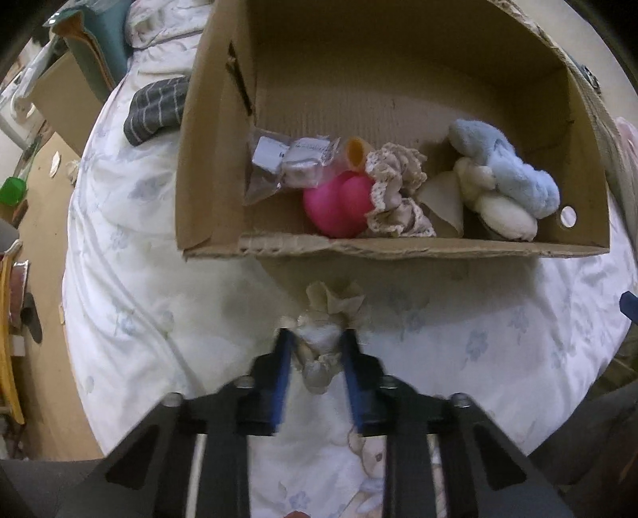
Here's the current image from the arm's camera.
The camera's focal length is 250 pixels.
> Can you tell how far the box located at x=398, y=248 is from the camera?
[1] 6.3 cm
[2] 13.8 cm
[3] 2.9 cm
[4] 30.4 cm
1
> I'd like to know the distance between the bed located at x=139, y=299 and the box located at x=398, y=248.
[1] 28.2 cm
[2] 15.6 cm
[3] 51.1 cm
2
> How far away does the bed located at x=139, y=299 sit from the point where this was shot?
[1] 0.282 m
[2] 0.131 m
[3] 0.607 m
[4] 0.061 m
2
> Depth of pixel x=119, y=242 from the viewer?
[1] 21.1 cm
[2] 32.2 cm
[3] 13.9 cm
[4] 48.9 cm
3
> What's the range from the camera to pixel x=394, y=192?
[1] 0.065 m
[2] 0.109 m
2
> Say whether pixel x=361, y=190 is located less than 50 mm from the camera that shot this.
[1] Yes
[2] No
2
